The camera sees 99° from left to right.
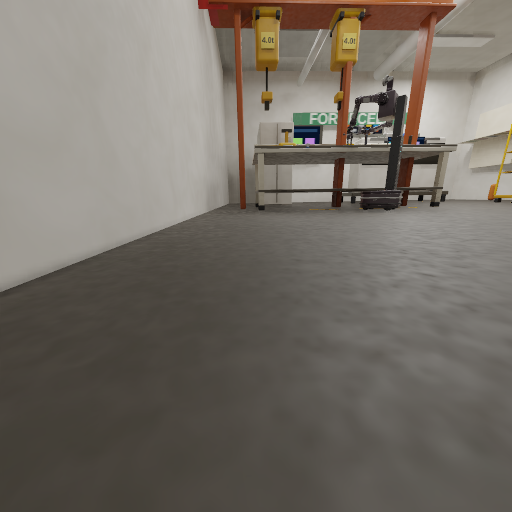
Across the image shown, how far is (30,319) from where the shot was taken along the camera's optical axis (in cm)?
40.5

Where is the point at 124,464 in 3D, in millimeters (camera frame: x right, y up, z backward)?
(-109, -173, -181)

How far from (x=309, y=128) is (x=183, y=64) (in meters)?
5.90

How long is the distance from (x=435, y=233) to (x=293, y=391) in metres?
1.38

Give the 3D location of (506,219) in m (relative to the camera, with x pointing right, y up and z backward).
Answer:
(2.032, 0.296, -1.775)

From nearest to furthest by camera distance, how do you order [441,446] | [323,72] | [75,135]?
[441,446]
[75,135]
[323,72]

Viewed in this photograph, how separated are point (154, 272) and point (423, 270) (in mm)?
783

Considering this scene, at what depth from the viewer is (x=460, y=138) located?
24.923ft

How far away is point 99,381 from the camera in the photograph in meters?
0.26

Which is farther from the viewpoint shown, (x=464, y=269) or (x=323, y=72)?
(x=323, y=72)

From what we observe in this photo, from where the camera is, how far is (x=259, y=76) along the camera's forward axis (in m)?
6.85

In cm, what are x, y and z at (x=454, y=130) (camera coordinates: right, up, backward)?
(682.1, 431.3, -752.1)

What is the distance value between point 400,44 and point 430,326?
28.045ft

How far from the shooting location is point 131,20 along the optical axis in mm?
1205

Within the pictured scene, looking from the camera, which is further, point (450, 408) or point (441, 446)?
point (450, 408)

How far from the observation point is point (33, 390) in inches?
9.98

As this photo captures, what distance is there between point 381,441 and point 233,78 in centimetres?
879.5

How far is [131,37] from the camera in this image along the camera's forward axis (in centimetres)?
119.9

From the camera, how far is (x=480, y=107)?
23.018ft

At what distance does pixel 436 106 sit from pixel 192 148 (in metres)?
9.07

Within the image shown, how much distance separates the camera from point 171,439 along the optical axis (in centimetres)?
19.9

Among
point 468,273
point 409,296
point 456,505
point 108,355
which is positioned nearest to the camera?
point 456,505

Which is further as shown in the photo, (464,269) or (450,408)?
(464,269)
